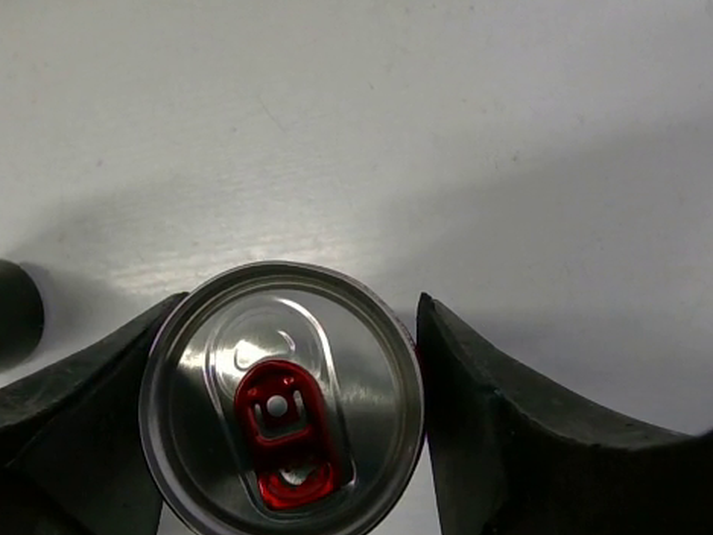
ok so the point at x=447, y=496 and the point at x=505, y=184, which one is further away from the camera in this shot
The point at x=505, y=184
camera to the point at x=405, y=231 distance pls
Roughly 10.1 inches
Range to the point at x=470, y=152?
Roughly 10.0 inches
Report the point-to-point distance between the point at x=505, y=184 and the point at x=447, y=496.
Roughly 6.4 inches
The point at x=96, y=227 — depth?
Roughly 11.3 inches
